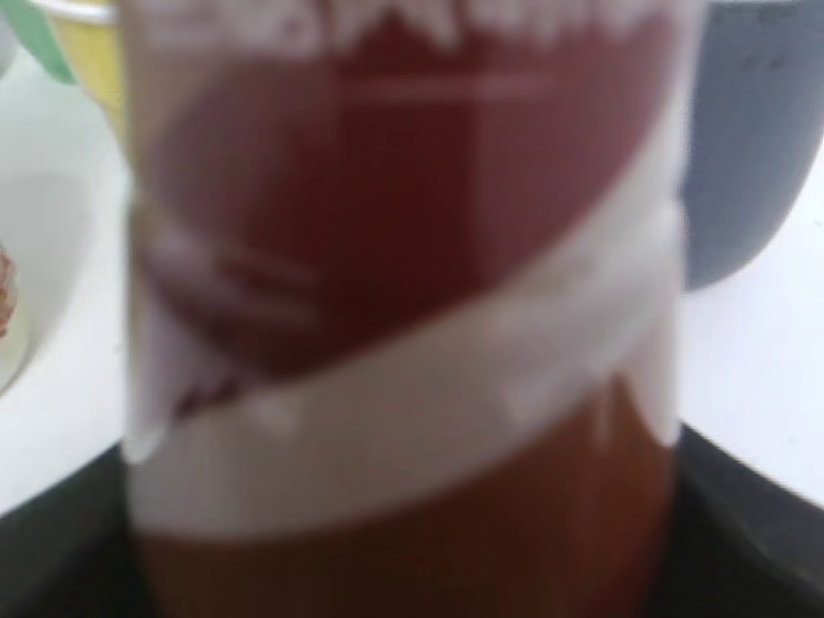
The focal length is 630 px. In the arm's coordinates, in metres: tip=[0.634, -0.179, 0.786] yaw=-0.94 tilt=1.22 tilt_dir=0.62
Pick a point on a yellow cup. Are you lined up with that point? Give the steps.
Yellow cup: at (84, 25)
Going straight down, the gripper lands at: (406, 480)
Offset right in the picture: about -0.066 m
Offset up in the picture: about 0.063 m
Picture right, in the arm's axes = (cos(yaw), sin(yaw)) = (cos(-0.94), sin(-0.94)) = (0.590, -0.808)
Picture up, in the arm's axes = (-sin(yaw), cos(yaw)) = (0.808, 0.590)
Move = offset right * picture right + offset up * picture up = -0.066 * (0.590, -0.808) + 0.063 * (0.808, 0.590) = (0.012, 0.090) m
Goal = tip + move = (0.634, -0.179) + (0.012, 0.090) = (0.646, -0.089) m
Length of the move = sqrt(0.012^2 + 0.090^2) = 0.091 m
Lined up (within 0.02 m)? 0.091 >= 0.02, so no
